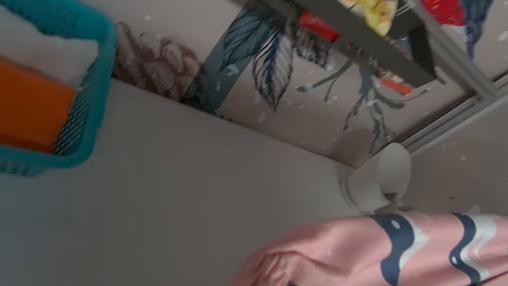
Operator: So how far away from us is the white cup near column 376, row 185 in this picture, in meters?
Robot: 0.784 meters.
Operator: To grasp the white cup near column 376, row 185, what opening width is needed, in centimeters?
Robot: 11.9 centimeters.
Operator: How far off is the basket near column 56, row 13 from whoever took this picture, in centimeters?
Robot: 46.6 centimeters.
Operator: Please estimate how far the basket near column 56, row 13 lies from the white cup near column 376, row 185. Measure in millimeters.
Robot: 716 millimeters.
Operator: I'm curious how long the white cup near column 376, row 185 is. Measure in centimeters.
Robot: 18.8 centimeters.
